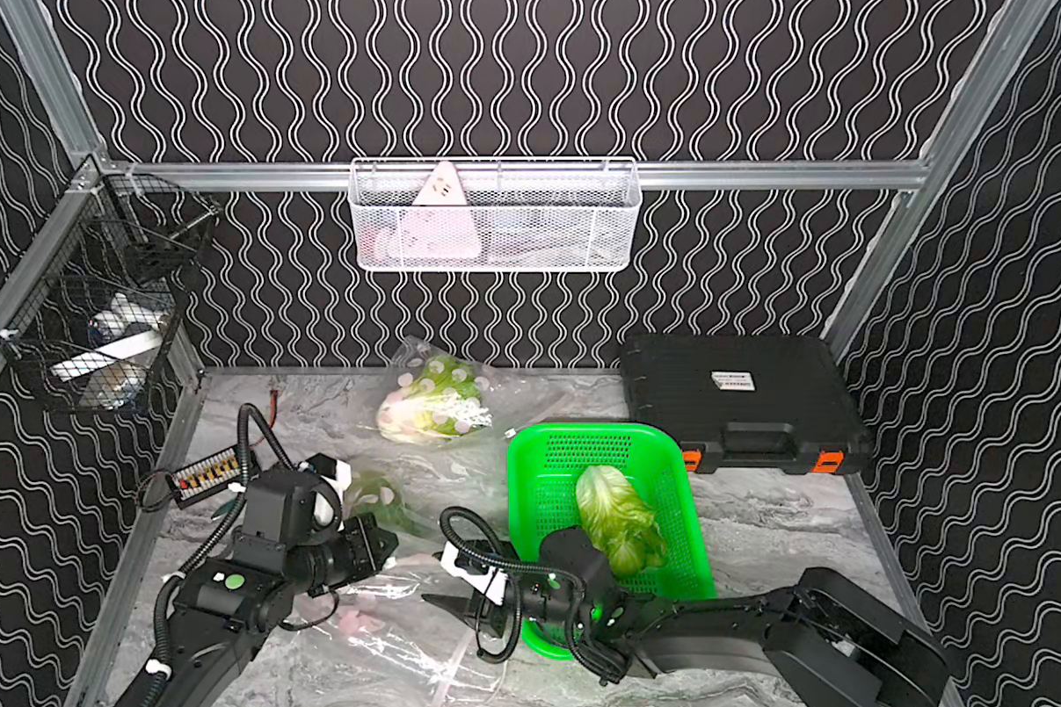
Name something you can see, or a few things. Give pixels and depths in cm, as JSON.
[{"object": "black tool case", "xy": [732, 403], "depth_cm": 110.4}, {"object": "white items in black basket", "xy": [124, 337], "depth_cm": 76.5}, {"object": "pink triangle card", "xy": [439, 224], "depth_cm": 88.1}]
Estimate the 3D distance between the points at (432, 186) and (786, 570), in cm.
75.0
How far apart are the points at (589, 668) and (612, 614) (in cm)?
6.2
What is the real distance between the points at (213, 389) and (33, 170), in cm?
46.4
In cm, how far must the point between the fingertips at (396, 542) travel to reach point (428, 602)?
8.2
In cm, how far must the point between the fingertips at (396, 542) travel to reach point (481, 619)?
14.2
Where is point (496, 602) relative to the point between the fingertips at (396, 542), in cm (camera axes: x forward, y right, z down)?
-6.1, 11.9, 5.9
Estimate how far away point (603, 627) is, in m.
0.696
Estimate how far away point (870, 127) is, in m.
0.919
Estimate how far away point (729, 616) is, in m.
0.559
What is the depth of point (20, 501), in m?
0.800
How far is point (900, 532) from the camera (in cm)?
103.8
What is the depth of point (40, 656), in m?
0.847
